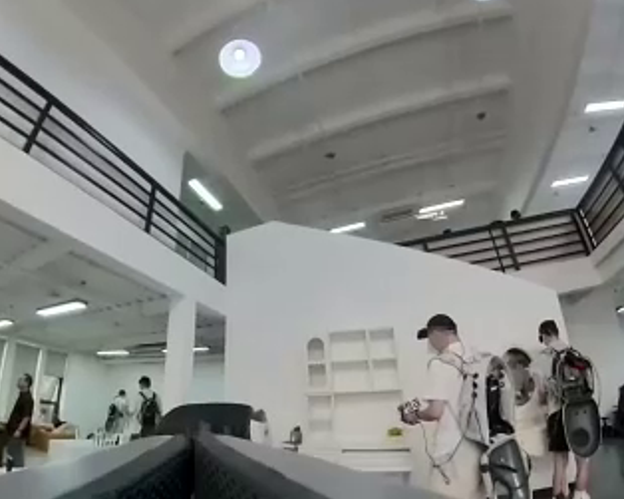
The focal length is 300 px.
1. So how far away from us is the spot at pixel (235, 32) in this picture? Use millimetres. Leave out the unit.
4484
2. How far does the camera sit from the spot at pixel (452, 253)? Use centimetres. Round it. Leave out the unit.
577
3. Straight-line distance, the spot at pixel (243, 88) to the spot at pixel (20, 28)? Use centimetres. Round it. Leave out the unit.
400
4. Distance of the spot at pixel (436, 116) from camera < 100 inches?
no
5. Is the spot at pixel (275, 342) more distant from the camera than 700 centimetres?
no
